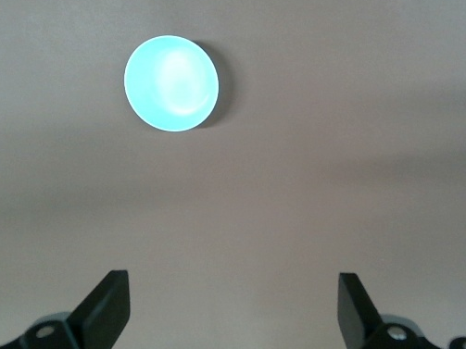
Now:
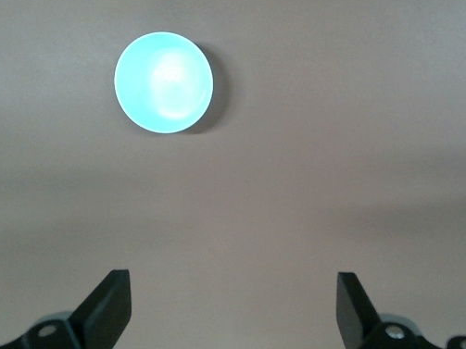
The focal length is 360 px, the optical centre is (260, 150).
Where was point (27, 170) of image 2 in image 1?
[47, 167]
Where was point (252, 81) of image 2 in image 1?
[255, 76]
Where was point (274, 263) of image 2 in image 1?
[282, 243]
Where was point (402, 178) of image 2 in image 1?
[401, 164]
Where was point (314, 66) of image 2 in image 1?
[315, 60]
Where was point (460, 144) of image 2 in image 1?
[457, 131]
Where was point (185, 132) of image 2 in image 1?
[194, 129]
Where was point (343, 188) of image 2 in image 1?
[344, 175]
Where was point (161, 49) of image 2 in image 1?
[166, 49]
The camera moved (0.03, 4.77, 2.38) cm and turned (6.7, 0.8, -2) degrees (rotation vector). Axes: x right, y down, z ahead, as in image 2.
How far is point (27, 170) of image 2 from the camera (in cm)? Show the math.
In image 1: (47, 167)
Lens distortion: small
Corrected for the turn = (47, 167) rotated by (-6.7, -0.8, 2) degrees = (36, 202)
Disparity in y = 202 - 170 = 32 px
Pixels from centre = 202 - 150 = 52 px
Depth = (focal length * move down - pixels from centre * move ahead) / disparity = (360 * 4.77 - 52 * 2.38) / 32 = (1717.2 - 123.76) / 32 = 1593.44 / 32 = 49.8 cm
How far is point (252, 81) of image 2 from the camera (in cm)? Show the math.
In image 1: (255, 76)
Lens distortion: small
Corrected for the turn = (255, 76) rotated by (-6.7, -0.8, 2) degrees = (252, 119)
Disparity in y = 119 - 81 = 38 px
Pixels from centre = 119 - 150 = -31 px
Depth = (focal length * move down - pixels from centre * move ahead) / disparity = (360 * 4.77 - (-31) * 2.38) / 38 = (1717.2 - (-73.78)) / 38 = 1790.98 / 38 = 47.1 cm
